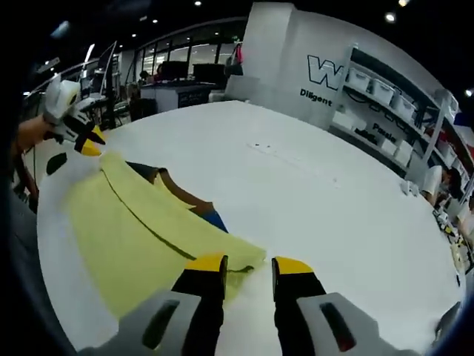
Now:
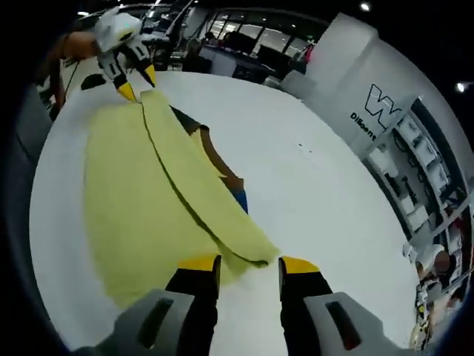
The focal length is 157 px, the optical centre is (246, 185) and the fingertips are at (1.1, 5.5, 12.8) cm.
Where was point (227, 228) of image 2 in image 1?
[211, 250]
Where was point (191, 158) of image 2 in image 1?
[159, 202]
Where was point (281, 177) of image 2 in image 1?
[247, 184]
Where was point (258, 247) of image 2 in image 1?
[243, 257]
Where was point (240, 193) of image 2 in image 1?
[212, 215]
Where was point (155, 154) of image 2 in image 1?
[129, 211]
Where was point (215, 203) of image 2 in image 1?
[193, 232]
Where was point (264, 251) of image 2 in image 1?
[249, 258]
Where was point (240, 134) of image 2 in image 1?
[197, 162]
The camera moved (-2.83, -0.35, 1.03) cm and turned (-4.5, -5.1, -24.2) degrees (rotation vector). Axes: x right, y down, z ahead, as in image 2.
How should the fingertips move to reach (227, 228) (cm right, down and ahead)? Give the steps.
Same point in image 1: (211, 250)
Lens distortion: too large to triangulate
Depth by eye: about 16.5 cm
Right of the camera: about -2.0 cm
Down from the camera: about 4.7 cm
Offset = (right, down, depth) - fingertips = (-2.0, 4.7, 16.5) - (1.1, 5.5, 12.8) = (-3.1, -0.8, 3.7) cm
Between the fingers? no
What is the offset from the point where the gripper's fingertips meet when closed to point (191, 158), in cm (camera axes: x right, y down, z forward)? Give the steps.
Same point in image 1: (159, 202)
Lens distortion: too large to triangulate
Depth by eye: about 20.2 cm
Right of the camera: about -7.5 cm
Down from the camera: about -3.7 cm
Offset = (right, down, depth) - fingertips = (-7.5, -3.7, 20.2) - (1.1, 5.5, 12.8) = (-8.6, -9.2, 7.4) cm
Between the fingers? no
